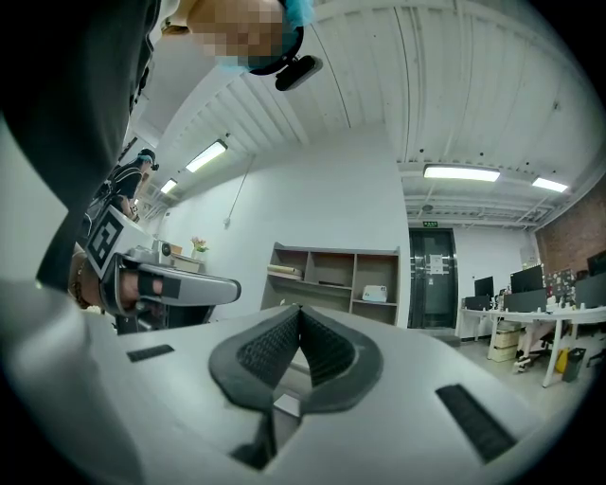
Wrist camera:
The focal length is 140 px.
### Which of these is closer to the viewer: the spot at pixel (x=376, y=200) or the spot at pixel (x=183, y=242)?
the spot at pixel (x=376, y=200)

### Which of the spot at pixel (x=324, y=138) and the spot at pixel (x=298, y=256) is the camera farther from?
the spot at pixel (x=324, y=138)

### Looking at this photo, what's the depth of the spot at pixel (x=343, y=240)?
~41.1 inches

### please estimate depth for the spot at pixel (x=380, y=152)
~46.3 inches

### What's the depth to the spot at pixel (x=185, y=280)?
~4.2 inches

